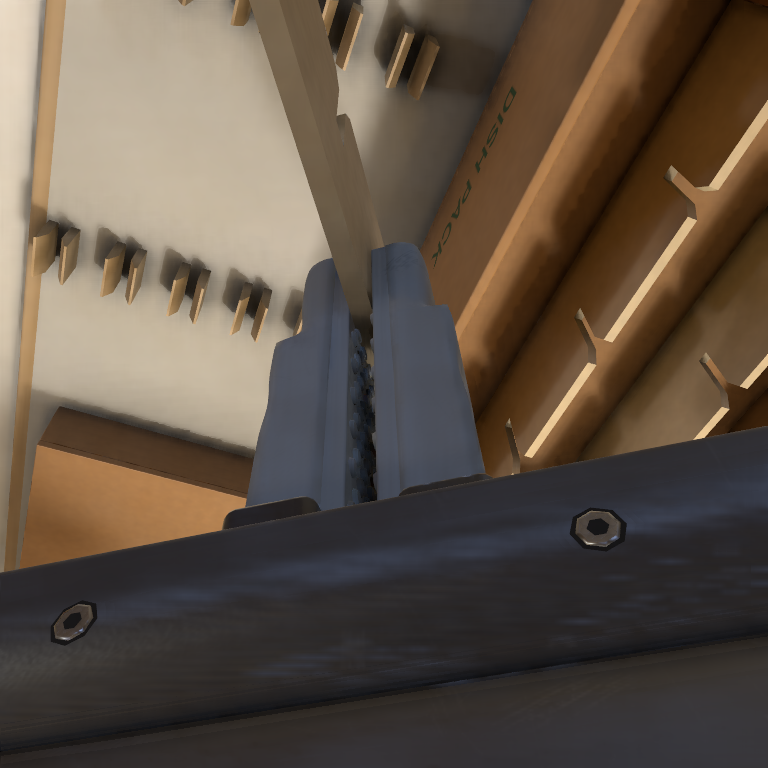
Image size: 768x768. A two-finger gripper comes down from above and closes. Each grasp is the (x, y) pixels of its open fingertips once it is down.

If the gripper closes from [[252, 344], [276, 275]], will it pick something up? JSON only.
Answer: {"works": true}

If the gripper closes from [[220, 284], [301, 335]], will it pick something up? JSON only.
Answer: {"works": false, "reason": "blocked"}

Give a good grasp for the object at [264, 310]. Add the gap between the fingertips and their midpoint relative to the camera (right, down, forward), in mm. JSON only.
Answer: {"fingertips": [[252, 350], [273, 267]], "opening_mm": 49, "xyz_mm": [-59, -36, 328]}

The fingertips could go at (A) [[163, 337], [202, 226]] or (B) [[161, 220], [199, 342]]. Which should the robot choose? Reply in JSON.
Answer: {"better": "A", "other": "blocked"}

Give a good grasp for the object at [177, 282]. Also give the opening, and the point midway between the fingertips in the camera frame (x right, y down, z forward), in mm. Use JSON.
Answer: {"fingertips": [[169, 319], [191, 246]], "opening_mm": 43, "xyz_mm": [-97, -47, 319]}

